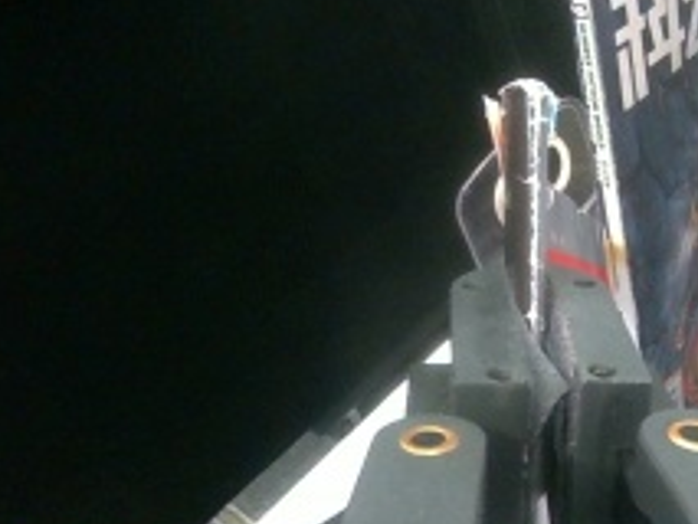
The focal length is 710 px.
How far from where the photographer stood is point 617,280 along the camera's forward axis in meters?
0.273

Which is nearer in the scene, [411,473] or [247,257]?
[411,473]

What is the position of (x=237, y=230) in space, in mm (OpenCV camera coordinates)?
(-175, -50, 1202)

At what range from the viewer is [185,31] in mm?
1122

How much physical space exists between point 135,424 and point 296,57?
643mm

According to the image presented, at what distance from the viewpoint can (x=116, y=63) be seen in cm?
107.3

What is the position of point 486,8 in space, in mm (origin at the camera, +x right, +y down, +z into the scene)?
(277, -508, 1408)

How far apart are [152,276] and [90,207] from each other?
13.4 cm

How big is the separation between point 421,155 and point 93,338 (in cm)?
67.3

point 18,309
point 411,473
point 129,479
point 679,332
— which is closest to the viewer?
point 411,473

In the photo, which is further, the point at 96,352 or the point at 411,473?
the point at 96,352

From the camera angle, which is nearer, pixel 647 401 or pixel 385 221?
pixel 647 401

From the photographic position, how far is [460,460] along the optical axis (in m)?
0.069

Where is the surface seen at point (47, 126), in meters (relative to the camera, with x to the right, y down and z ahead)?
(-0.399, -0.183, 1.033)

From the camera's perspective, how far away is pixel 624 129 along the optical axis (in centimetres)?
24.3

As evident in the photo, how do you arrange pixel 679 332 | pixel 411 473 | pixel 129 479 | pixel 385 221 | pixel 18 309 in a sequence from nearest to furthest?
pixel 411 473, pixel 679 332, pixel 18 309, pixel 129 479, pixel 385 221

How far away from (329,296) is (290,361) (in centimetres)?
13.6

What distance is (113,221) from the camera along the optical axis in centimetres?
109.1

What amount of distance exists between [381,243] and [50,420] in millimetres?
622

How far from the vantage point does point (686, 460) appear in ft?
0.212

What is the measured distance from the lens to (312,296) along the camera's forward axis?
1.300 metres

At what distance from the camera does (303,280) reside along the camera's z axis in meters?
1.285

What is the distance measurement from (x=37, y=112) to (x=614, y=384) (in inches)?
42.03
